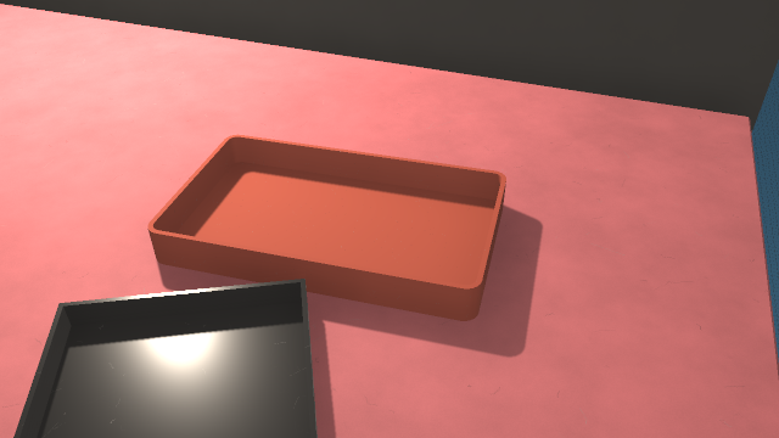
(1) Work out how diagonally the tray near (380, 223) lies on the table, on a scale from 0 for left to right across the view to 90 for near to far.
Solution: 15°.
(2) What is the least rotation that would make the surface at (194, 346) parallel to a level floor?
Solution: 0°.
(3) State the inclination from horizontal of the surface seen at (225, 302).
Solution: 90°.
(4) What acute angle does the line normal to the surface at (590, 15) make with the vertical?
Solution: 90°.
